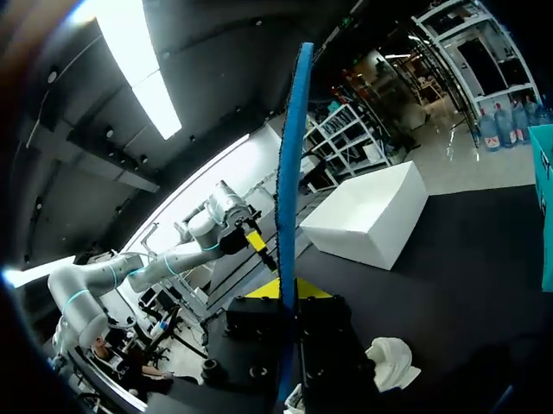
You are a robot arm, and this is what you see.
<question>What depth would a depth sensor at the camera report for point (379, 235)?
a: 0.37 m b: 0.60 m</question>
<answer>a</answer>
<question>Please report the distance between the lens and point (191, 301).
a: 3.05 m b: 1.67 m</question>
<answer>b</answer>
<question>which is nearer, point (395, 134) or point (415, 267)
a: point (395, 134) b: point (415, 267)</question>
<answer>b</answer>
<question>What is the distance between the camera and point (265, 73)?
a: 1.63 m b: 3.34 m c: 2.33 m</question>
<answer>b</answer>
<question>Range to point (196, 178)?
a: 8.84 m b: 12.81 m c: 4.20 m d: 6.10 m</question>
<answer>c</answer>
<question>Less than 2 m between the lens and point (187, 204)?
a: Yes b: No</question>
<answer>b</answer>
